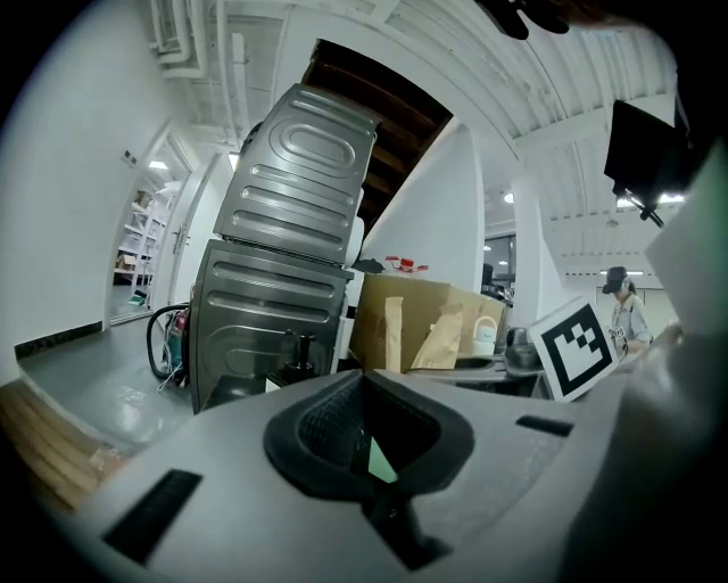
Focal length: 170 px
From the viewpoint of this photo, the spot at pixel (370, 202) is 1.853 m away.
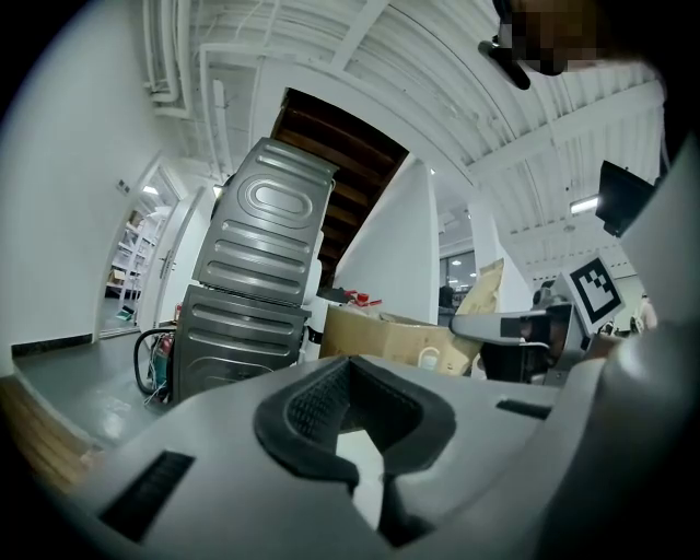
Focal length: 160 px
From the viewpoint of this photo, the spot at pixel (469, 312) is 0.168 m away.
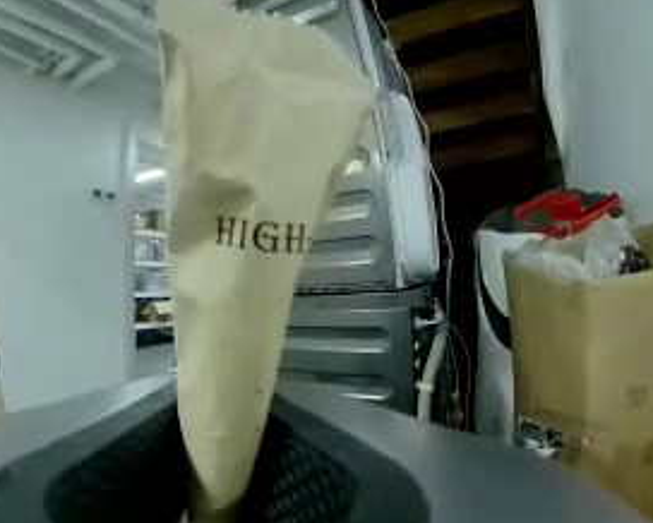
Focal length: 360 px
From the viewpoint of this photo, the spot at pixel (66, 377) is 1.779 m away.
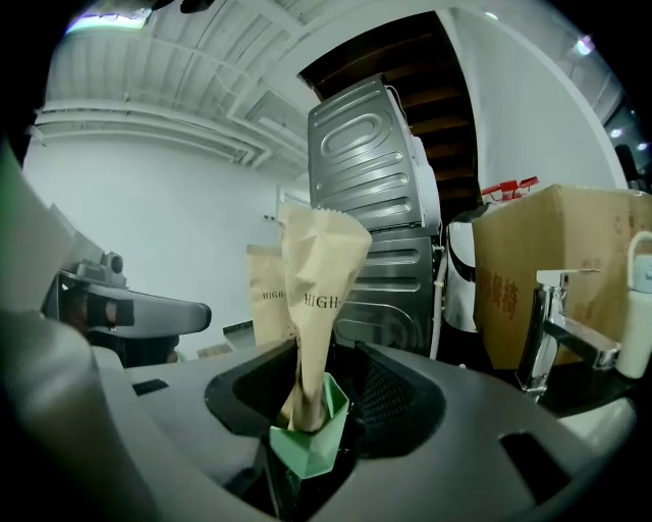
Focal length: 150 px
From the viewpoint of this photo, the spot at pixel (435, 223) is 0.486 m away.
